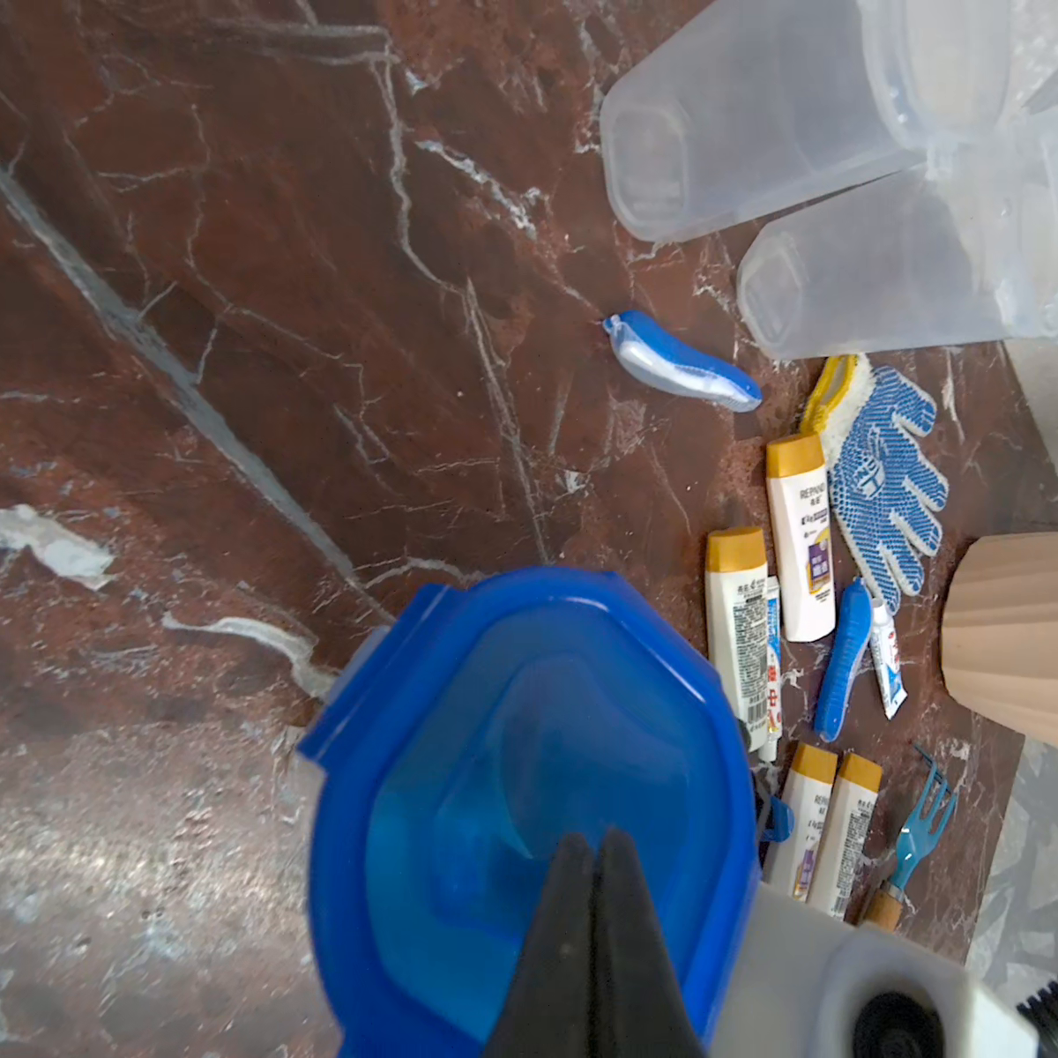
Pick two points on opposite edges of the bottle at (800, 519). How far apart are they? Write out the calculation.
Actual size ≈ 12.1 cm
Endpoints: (791, 435), (815, 639)
Size in the image = √((815 − 791)² + (639 − 435)²) = 205 px
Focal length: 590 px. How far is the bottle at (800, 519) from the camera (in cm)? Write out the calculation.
Distance = focal length × actual size / size in the image = 590 × 12.1 / 205 = 34.8 cm
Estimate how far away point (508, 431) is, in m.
0.26
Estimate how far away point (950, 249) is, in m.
0.24
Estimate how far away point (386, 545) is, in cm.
22.8
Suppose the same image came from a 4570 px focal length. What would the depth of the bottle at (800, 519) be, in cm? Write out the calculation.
Distance = focal length × actual size / size in the image = 4570 × 12.1 / 205 = 269.7 cm
